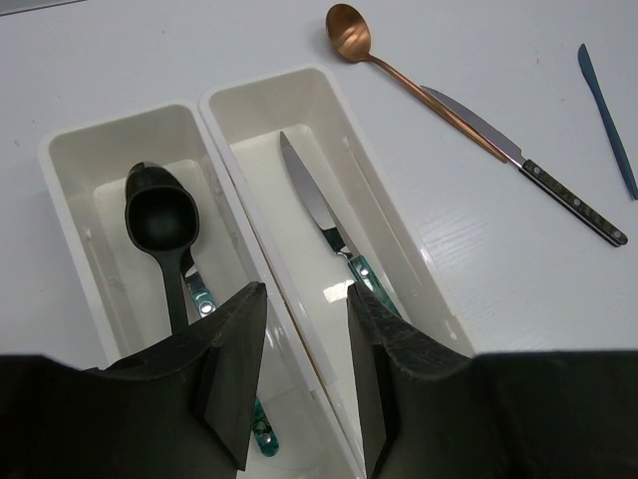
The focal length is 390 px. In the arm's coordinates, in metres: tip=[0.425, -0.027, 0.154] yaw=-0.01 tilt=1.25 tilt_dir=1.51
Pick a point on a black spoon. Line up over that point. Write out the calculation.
Black spoon: pixel (159, 215)
Spot straight below the gripper: (291, 321)
Offset right in the image: about -0.087 m
Offset up in the image: about 0.072 m
Image right, in the arm's axes = (cos(yaw), sin(yaw)) = (cos(-0.01), sin(-0.01)) = (1.000, -0.010)
Image up, in the arm's axes = (-sin(yaw), cos(yaw)) = (0.010, 1.000)
Move = offset right * image right + offset up * image up = -0.087 * (1.000, -0.010) + 0.072 * (0.010, 1.000) = (-0.086, 0.073) m
Target = tip + move = (0.425, -0.027) + (-0.086, 0.073) = (0.339, 0.046) m
Distance to move = sqrt((-0.086)^2 + 0.073^2) = 0.113 m
Lined up before moving (within 0.02 m)? 0.113 >= 0.02, so no
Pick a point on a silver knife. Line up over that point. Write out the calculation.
Silver knife: pixel (307, 196)
Spot straight below the gripper: (291, 321)
Offset right in the image: about 0.014 m
Offset up in the image: about 0.104 m
Image right, in the arm's axes = (cos(yaw), sin(yaw)) = (cos(-0.01), sin(-0.01)) = (1.000, -0.010)
Image up, in the arm's axes = (-sin(yaw), cos(yaw)) = (0.010, 1.000)
Move = offset right * image right + offset up * image up = 0.014 * (1.000, -0.010) + 0.104 * (0.010, 1.000) = (0.015, 0.104) m
Target = tip + move = (0.425, -0.027) + (0.015, 0.104) = (0.440, 0.077) m
Distance to move = sqrt(0.015^2 + 0.104^2) = 0.105 m
Lined up before moving (within 0.02 m)? 0.105 >= 0.02, so no
